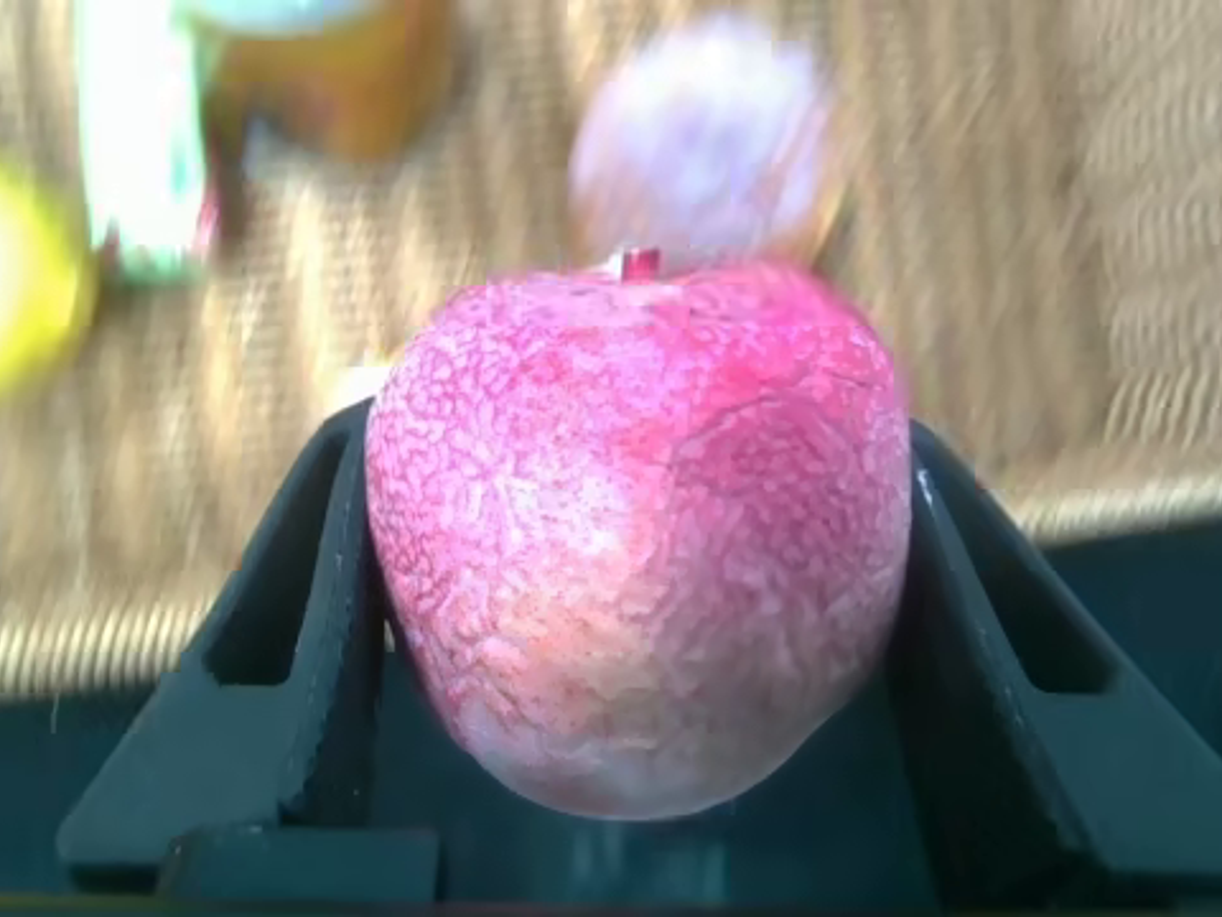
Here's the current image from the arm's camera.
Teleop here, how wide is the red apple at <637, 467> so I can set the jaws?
approximately 0.061m
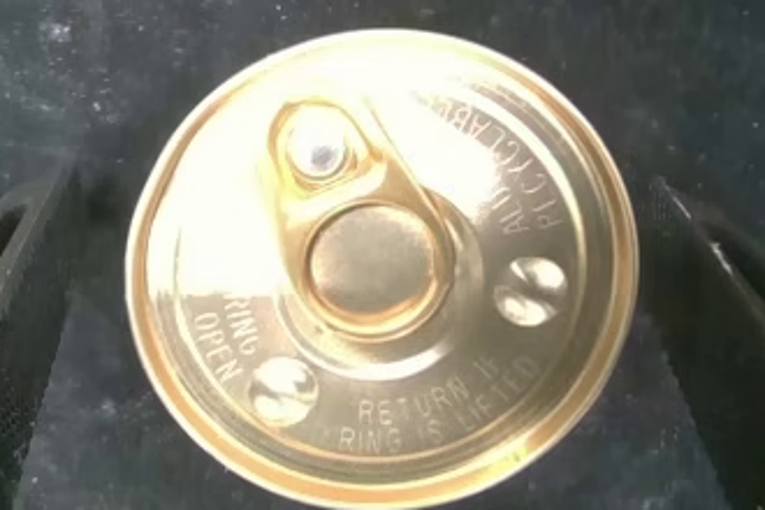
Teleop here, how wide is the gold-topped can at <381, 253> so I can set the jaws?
approximately 0.065m
